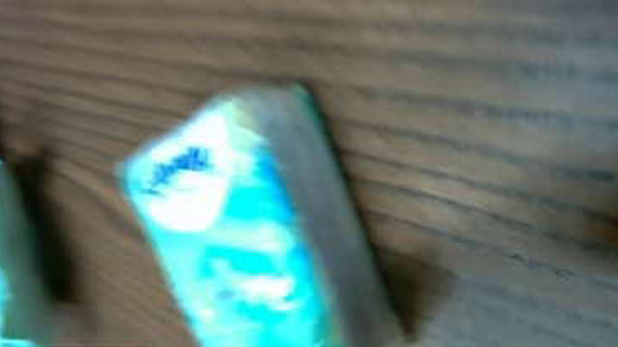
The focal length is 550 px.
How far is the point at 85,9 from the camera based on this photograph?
0.182m

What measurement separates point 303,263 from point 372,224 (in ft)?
0.081

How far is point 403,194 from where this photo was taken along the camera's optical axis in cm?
13.0

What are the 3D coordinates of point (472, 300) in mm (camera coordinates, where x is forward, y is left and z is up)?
(125, -39, -30)

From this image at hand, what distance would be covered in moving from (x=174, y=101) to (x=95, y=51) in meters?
0.037

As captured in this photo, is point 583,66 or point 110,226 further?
point 110,226

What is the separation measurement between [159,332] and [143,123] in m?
0.077

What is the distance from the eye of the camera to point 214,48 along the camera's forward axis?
0.507ft

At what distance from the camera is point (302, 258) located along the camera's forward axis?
0.121 meters

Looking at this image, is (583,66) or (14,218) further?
(14,218)

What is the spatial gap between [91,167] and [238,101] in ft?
0.327

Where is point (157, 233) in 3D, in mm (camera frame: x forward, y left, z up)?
(139, 37, -15)

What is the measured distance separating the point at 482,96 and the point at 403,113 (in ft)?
0.062

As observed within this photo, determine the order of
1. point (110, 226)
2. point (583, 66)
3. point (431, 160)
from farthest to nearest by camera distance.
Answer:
1. point (110, 226)
2. point (431, 160)
3. point (583, 66)

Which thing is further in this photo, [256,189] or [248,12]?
[248,12]

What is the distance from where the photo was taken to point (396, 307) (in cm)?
13.8

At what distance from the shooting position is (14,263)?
7.84 inches

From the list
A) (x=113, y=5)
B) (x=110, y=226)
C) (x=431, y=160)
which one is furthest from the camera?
(x=110, y=226)

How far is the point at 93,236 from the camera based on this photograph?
21.0cm

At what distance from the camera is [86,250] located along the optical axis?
0.216 meters

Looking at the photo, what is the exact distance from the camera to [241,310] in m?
0.129

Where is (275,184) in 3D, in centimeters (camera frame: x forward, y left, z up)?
(12.1, 0.7, -0.3)

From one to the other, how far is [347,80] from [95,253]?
132mm
